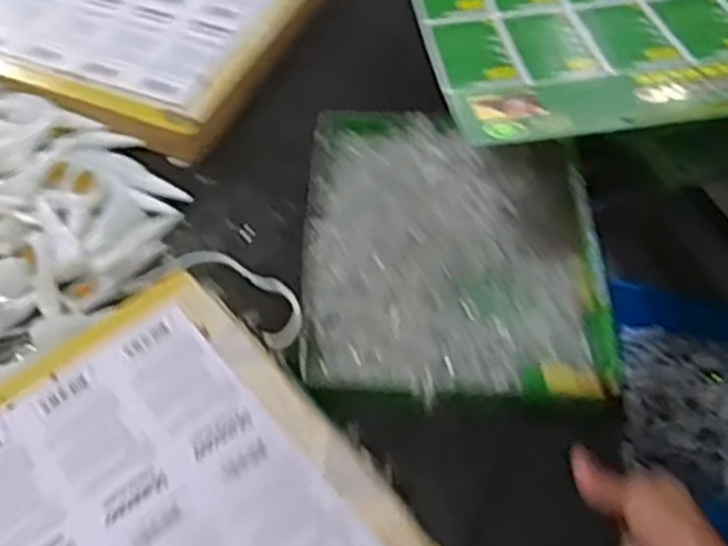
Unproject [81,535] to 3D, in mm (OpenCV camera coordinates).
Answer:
(-163, 151, 481)

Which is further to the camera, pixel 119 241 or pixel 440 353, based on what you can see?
pixel 119 241

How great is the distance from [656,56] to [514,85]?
0.115 meters

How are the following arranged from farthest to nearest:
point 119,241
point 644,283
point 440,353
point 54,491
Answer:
point 644,283
point 119,241
point 440,353
point 54,491

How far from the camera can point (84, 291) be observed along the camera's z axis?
61.2 cm

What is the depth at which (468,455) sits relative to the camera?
54.5cm

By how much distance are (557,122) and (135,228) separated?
0.333 m

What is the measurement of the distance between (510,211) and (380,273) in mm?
119

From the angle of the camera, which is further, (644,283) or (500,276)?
(644,283)

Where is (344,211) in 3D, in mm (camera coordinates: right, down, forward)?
(-15, -49, 645)

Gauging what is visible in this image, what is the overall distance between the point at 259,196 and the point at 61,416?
0.240 metres

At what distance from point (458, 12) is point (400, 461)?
1.261ft

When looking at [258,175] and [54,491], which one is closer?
[54,491]

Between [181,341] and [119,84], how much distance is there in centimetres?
27.7

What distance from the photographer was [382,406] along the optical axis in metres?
0.551

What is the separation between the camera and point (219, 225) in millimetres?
656

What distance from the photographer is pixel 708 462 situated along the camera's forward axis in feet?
4.350

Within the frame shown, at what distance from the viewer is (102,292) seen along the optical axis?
0.614m

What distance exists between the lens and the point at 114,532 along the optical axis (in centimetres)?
48.1

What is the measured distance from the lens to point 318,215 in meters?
0.638

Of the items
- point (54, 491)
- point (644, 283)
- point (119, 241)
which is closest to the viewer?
point (54, 491)

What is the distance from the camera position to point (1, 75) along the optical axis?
72.2 cm

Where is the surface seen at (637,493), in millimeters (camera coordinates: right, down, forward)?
(162, 131, 501)
